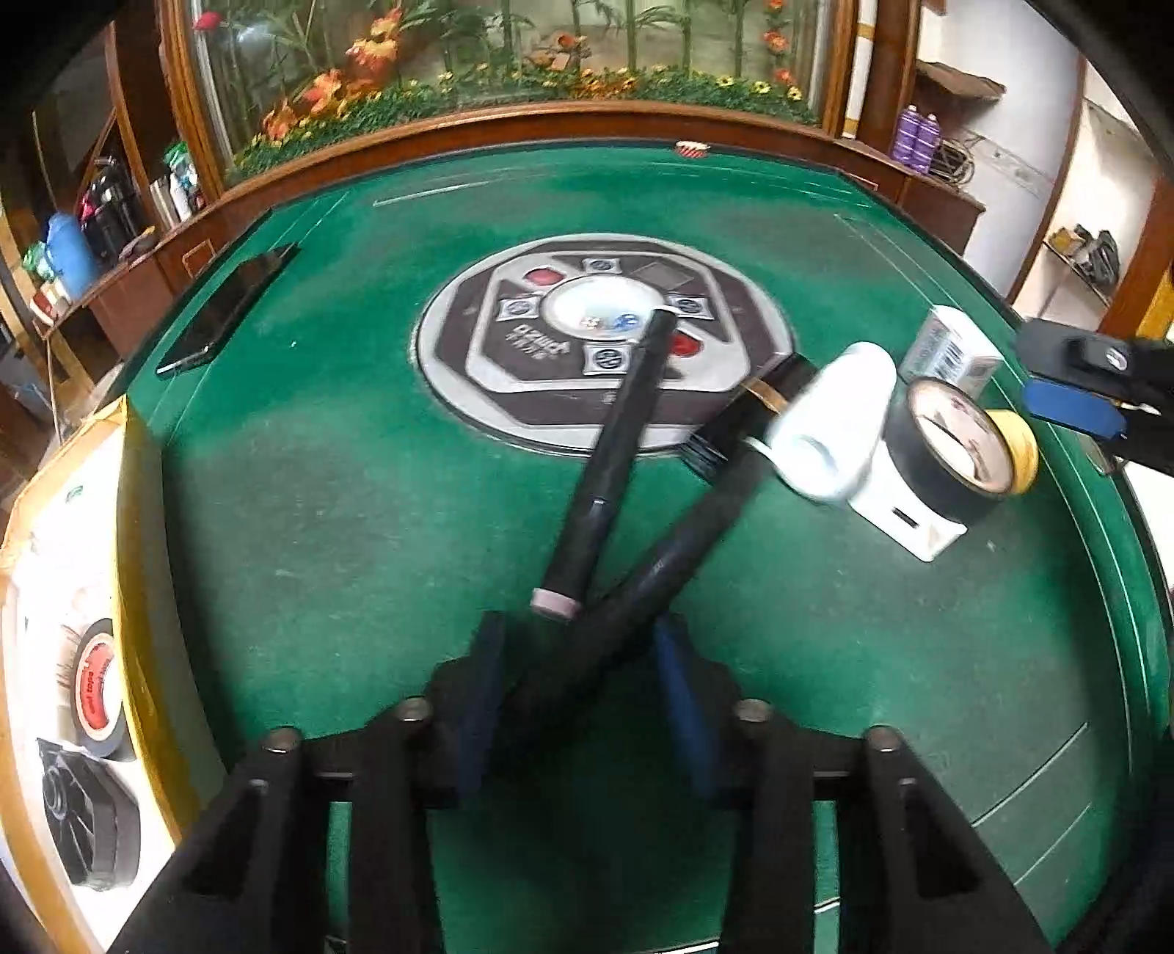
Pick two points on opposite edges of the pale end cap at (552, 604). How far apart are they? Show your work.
Physical span ≈ 1.3 cm
Opposite edges: (532, 598), (577, 612)
Span in pixels = sqrt((577 - 532)^2 + (612 - 598)^2) = 47 px
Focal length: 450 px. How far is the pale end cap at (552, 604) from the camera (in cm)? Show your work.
Depth = focal length * physical span / span in pixels = 450 * 1.3 / 47 = 12.4 cm
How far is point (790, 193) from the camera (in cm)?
34.5
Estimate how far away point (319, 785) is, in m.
0.062
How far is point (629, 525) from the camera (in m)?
0.146
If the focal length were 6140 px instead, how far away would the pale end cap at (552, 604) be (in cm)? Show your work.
Depth = focal length * physical span / span in pixels = 6140 * 1.3 / 47 = 169.8 cm
